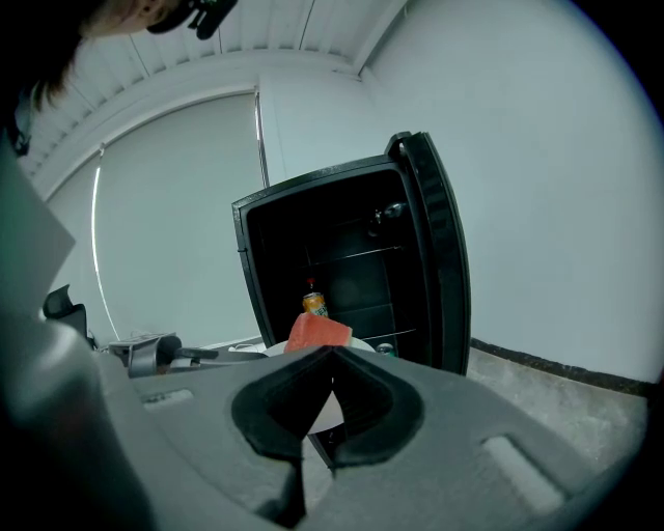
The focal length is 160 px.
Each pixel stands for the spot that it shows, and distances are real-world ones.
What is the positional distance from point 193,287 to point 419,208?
121.0 centimetres

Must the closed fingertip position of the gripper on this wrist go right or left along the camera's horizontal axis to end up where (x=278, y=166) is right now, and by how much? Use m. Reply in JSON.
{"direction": "left", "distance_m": 0.307}

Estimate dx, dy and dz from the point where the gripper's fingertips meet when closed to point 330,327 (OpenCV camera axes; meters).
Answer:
(0.004, 0.012, 0.058)

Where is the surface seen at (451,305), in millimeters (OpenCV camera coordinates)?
(187, 60, 210)

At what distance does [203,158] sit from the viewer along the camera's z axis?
79.9cm

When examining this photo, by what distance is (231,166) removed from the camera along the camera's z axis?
34.46 inches

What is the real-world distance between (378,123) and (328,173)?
104.9 centimetres

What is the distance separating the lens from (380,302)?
0.568m

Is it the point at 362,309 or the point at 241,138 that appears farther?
the point at 241,138

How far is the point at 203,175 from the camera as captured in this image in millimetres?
811

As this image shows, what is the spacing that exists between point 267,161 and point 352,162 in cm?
78.3

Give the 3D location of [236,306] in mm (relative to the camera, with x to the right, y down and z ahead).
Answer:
(-622, 252, 900)

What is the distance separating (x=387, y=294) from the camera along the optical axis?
22.10 inches

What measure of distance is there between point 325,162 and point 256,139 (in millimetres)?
611

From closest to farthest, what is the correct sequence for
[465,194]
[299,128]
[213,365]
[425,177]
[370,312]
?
[213,365] < [425,177] < [370,312] < [465,194] < [299,128]

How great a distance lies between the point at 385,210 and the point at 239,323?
1.054 m

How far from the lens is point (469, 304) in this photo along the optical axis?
0.196 metres

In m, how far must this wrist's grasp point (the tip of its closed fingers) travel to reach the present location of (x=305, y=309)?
0.321

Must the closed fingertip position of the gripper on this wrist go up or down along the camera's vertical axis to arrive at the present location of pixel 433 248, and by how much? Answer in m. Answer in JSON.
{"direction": "up", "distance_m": 0.082}

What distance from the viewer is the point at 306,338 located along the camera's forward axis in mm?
144

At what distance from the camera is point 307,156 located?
2.754ft

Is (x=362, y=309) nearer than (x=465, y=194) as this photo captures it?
Yes

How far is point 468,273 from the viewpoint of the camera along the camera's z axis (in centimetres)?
19.4

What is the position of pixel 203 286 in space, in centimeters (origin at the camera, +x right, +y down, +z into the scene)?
(-82.3, 12.5, 83.3)

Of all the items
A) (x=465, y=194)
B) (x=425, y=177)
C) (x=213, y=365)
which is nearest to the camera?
(x=213, y=365)

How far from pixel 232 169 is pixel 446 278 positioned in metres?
1.300
